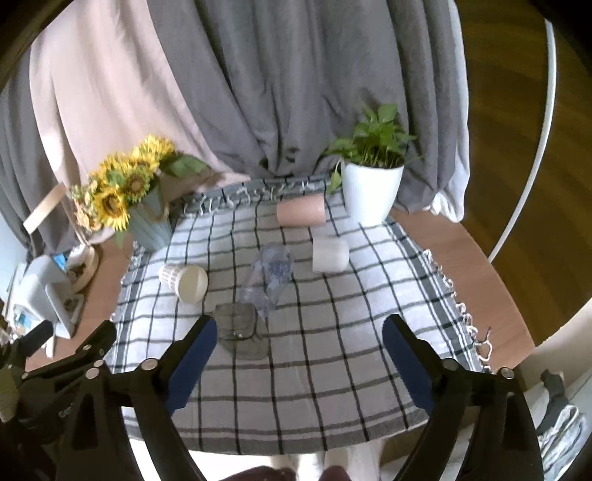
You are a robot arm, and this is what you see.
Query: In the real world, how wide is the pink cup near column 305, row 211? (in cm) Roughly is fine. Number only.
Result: 7
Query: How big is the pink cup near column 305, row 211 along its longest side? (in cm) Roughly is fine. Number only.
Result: 11
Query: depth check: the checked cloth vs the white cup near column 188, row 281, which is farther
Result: white cup
